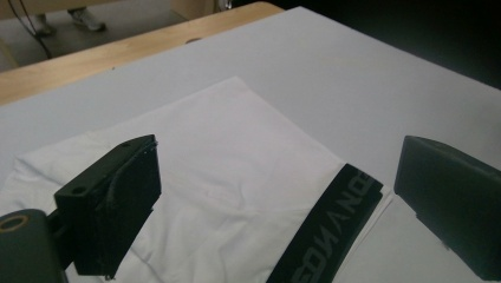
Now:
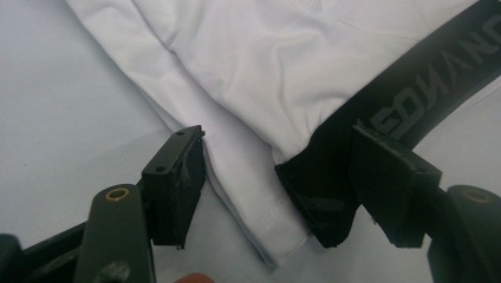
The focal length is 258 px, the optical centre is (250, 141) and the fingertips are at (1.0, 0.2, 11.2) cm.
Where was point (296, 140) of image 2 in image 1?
out of view
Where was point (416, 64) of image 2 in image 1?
[311, 227]
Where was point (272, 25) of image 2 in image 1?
[212, 224]
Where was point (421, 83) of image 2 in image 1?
[318, 240]
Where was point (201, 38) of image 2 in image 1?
[168, 252]
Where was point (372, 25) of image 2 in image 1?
[279, 206]
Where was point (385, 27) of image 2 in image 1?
[287, 205]
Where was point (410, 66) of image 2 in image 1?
[308, 230]
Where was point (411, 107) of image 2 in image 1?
[316, 261]
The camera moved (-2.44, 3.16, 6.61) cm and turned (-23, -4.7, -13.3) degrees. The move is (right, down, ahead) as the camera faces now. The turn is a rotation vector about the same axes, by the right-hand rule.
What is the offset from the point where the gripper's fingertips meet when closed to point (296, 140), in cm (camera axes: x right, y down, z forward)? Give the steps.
Match in image 1: out of view, so can't triangulate
Depth ≈ 9.5 cm
Right of the camera = (x - centre x) · depth / focal length = (296 - 250) · 9.5 / 258 = 1.7 cm
Down from the camera = (y - centre y) · depth / focal length = (140 - 141) · 9.5 / 258 = 0.0 cm
From the fingertips = (right, down, depth) - fingertips = (1.7, 0.0, 9.5) - (1.0, 0.2, 11.2) = (0.7, -0.2, -1.7) cm
Between the fingers? yes
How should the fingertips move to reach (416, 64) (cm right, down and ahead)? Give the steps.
Match in image 1: (311, 227)
Lens distortion: small
With the camera's turn undone = (311, 227) rotated by (23, 4.7, 13.3) degrees = (321, 135)
Parallax in x = 321 - 416 = -95 px
Pixels from centre = 321 - 250 = 71 px
Depth = (focal length · move right - pixels from centre · move ahead) / parallax = (258 · (-2.44) - 71 · 6.61) / (-95) = (-629.52 - 469.31) / (-95) = -1098.83 / (-95) = 11.6 cm
Right of the camera = (x - centre x) · depth / focal length = (416 - 250) · 11.6 / 258 = 7.5 cm
Down from the camera = (y - centre y) · depth / focal length = (64 - 141) · 11.6 / 258 = -3.5 cm
From the fingertips = (right, down, depth) - fingertips = (7.5, -3.5, 11.6) - (1.0, 0.2, 11.2) = (6.5, -3.7, 0.4) cm
Between the fingers? no
